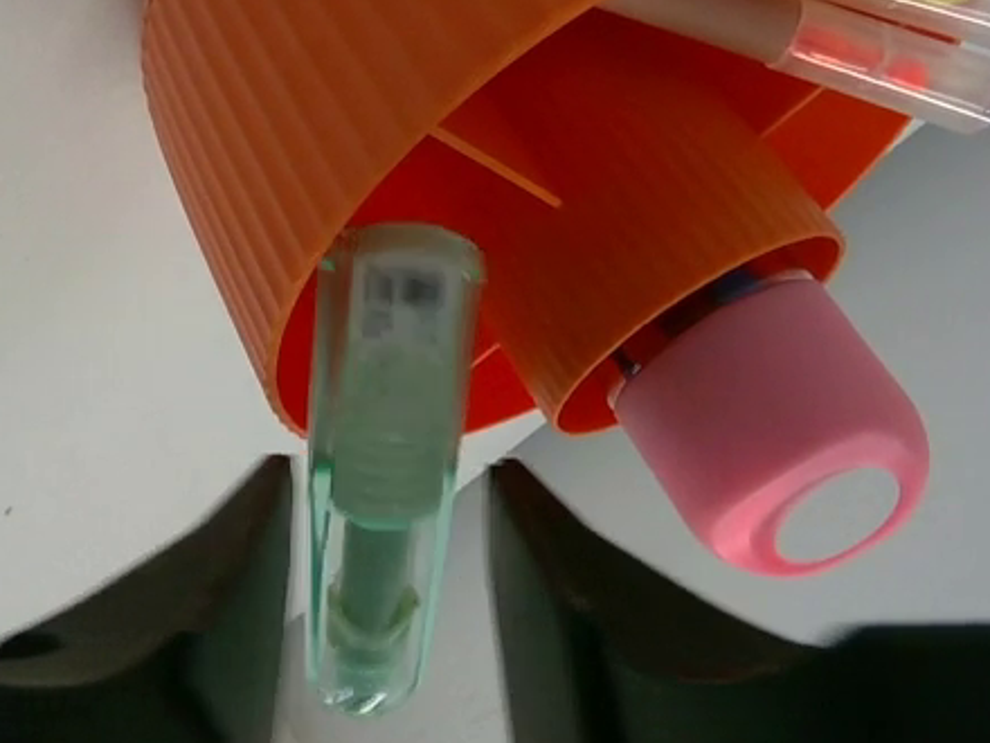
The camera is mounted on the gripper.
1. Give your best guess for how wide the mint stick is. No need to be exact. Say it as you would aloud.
Two centimetres
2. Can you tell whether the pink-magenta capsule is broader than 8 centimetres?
No
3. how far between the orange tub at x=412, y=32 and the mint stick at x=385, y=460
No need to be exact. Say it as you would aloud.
Six centimetres
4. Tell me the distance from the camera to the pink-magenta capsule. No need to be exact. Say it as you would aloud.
Fourteen centimetres
